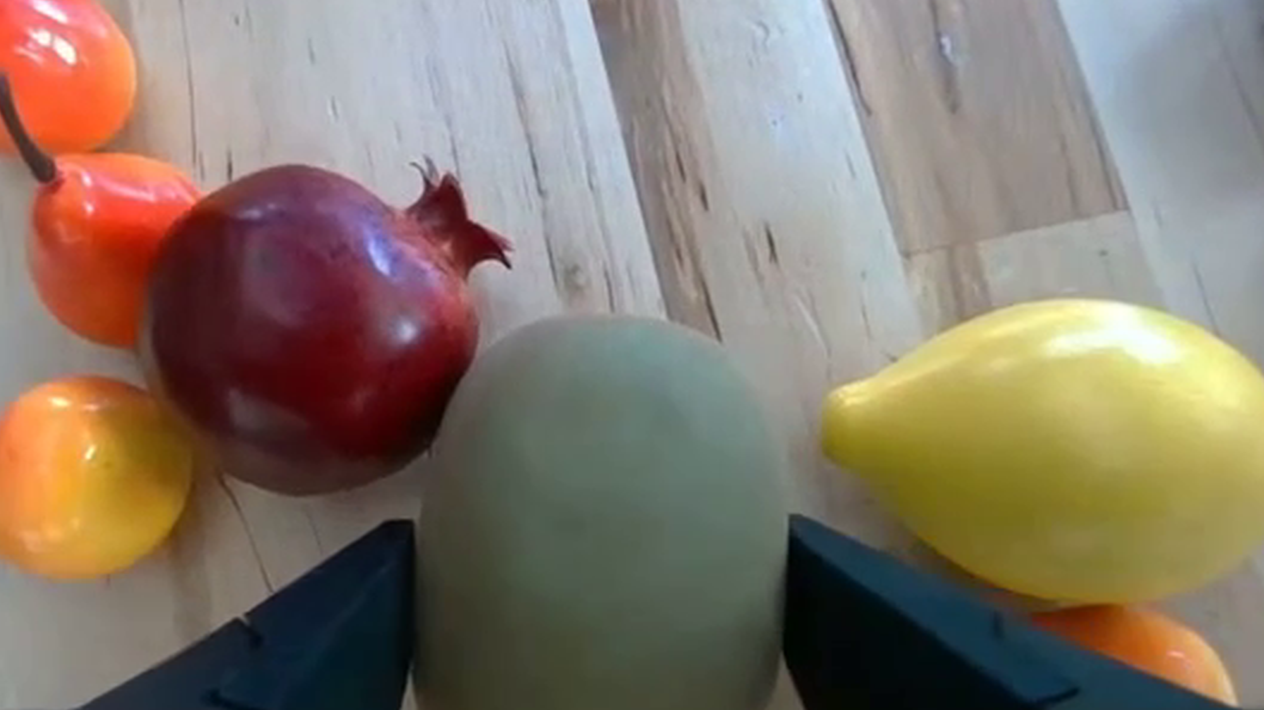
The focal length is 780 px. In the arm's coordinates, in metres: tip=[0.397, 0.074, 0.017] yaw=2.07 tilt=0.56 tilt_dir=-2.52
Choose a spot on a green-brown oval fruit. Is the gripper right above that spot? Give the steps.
Green-brown oval fruit: at (603, 555)
Where the gripper would land: (606, 544)
Error right in the image ≈ -0.001 m
Error up in the image ≈ -0.002 m
Image right, in the arm's axes = (cos(yaw), sin(yaw)) = (cos(2.07), sin(2.07)) = (-0.479, 0.878)
Image up, in the arm's axes = (-sin(yaw), cos(yaw)) = (-0.878, -0.479)
Move = error right × image right + error up × image up = -0.001 × (-0.479, 0.878) + (-0.002) × (-0.878, -0.479) = (0.002, 0.000) m
Goal = tip + move = (0.397, 0.074) + (0.002, 0.000) = (0.399, 0.074) m
Distance to move = √(0.002² + 0.000²) = 0.002 m
Lined up (within 0.02 m)? 0.002 < 0.02, so yes
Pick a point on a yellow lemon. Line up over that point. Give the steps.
Yellow lemon: at (1078, 448)
Where the gripper would land: (606, 544)
Error right in the image ≈ 0.063 m
Error up in the image ≈ 0.013 m
Image right, in the arm's axes = (cos(yaw), sin(yaw)) = (cos(2.07), sin(2.07)) = (-0.479, 0.878)
Image up, in the arm's axes = (-sin(yaw), cos(yaw)) = (-0.878, -0.479)
Move = error right × image right + error up × image up = 0.063 × (-0.479, 0.878) + 0.013 × (-0.878, -0.479) = (-0.042, 0.049) m
Goal = tip + move = (0.397, 0.074) + (-0.042, 0.049) = (0.355, 0.123) m
Distance to move = √((-0.042)² + 0.049²) = 0.065 m
Lined up already (within 0.02 m)? 0.065 ≥ 0.02, so no
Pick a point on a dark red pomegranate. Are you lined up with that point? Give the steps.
Dark red pomegranate: at (307, 328)
Where the gripper would land: (606, 544)
Error right in the image ≈ -0.039 m
Error up in the image ≈ 0.027 m
Image right, in the arm's axes = (cos(yaw), sin(yaw)) = (cos(2.07), sin(2.07)) = (-0.479, 0.878)
Image up, in the arm's axes = (-sin(yaw), cos(yaw)) = (-0.878, -0.479)
Move = error right × image right + error up × image up = -0.039 × (-0.479, 0.878) + 0.027 × (-0.878, -0.479) = (-0.005, -0.047) m
Goal = tip + move = (0.397, 0.074) + (-0.005, -0.047) = (0.392, 0.027) m
Distance to move = √((-0.005)² + (-0.047)²) = 0.047 m
Lined up (within 0.02 m)? 0.047 ≥ 0.02, so no
